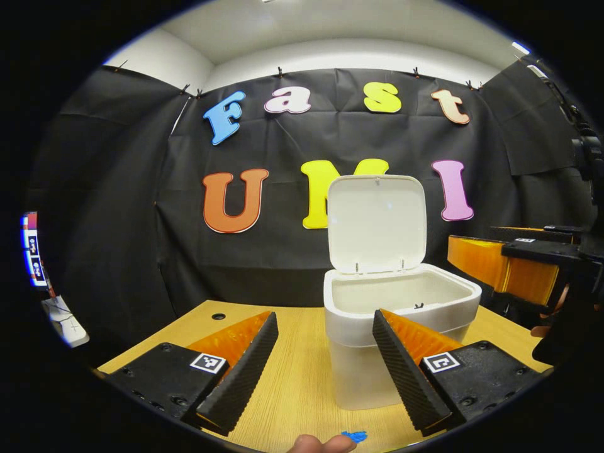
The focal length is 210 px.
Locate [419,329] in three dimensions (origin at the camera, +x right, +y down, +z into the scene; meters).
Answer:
(0.075, 0.078, 0.099)

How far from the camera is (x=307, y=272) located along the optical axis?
0.716 metres

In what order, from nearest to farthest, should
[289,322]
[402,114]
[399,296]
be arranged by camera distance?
[399,296]
[289,322]
[402,114]

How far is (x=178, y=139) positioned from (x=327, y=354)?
3.773 ft

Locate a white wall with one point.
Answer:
(345, 53)

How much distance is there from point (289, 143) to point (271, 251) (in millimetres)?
488

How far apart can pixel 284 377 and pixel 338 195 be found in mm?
436

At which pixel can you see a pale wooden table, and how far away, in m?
(301, 377), 0.313 m

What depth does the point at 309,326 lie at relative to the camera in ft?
1.852

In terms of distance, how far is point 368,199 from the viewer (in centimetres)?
31.3

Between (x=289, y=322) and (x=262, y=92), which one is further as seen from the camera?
(x=262, y=92)

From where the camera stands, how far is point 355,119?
720 mm

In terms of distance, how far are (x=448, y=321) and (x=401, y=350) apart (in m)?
0.129

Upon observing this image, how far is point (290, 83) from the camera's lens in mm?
761

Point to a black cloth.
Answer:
(118, 189)

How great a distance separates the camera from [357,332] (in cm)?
16.6

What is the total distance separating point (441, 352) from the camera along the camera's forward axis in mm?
67

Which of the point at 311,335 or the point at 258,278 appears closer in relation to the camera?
the point at 311,335

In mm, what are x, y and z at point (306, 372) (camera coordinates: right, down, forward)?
(-4, 363, 334)

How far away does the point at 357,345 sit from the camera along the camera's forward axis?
6.54 inches
